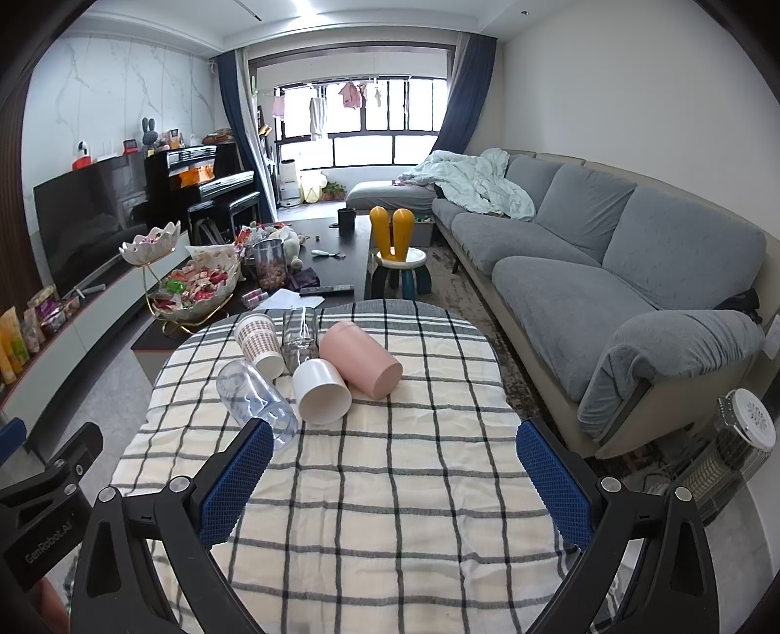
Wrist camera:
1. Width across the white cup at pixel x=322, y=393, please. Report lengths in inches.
2.4 inches
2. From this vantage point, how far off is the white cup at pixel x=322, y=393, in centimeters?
34.0 centimeters
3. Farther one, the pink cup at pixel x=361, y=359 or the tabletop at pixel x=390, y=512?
The pink cup
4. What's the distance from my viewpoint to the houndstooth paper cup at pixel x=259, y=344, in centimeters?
41.0 centimeters
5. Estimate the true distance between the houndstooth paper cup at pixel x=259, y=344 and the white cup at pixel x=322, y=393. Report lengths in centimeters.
14.5 centimeters
